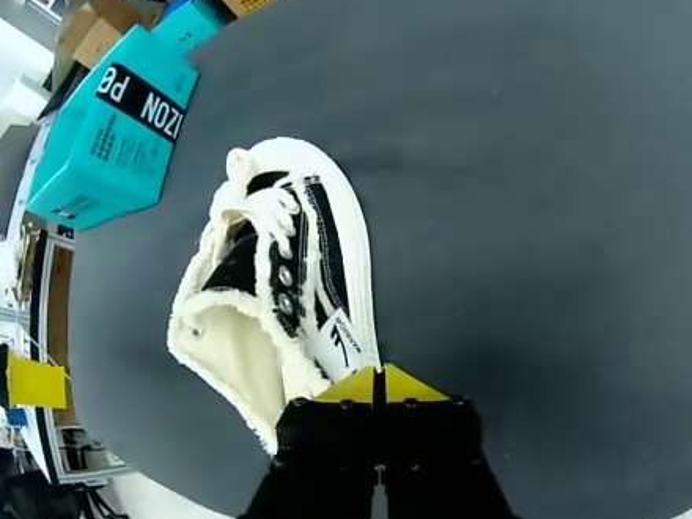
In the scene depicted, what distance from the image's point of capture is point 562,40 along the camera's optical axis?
0.671 ft

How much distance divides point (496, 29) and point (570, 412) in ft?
1.08

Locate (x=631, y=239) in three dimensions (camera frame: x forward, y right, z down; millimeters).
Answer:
(162, 192, -10)

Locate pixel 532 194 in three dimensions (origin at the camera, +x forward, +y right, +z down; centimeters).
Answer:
(20.0, 12.9, -4.4)

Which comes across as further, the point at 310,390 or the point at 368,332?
the point at 368,332

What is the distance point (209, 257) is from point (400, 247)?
13.0 cm

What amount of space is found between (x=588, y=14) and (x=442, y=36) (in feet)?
0.54

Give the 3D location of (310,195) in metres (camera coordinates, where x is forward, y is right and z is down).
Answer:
(0.218, -0.024, -0.042)

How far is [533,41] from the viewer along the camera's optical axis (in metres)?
0.22

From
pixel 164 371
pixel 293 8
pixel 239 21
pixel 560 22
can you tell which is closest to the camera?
pixel 560 22

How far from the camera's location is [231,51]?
0.41 m

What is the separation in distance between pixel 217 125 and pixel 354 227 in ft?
0.84

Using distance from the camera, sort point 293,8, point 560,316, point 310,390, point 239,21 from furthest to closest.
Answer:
point 239,21 > point 293,8 > point 560,316 > point 310,390

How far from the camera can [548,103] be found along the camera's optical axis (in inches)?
8.02

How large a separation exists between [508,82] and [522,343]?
206 millimetres

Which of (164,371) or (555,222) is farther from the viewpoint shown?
(164,371)

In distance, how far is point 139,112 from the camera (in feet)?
1.10

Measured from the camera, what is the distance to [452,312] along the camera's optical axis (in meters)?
0.21

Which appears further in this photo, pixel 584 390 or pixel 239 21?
pixel 239 21

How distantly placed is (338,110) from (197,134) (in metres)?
0.21

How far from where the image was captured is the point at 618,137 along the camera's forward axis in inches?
6.86

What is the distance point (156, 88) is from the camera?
1.166ft

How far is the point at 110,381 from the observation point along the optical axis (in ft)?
1.23
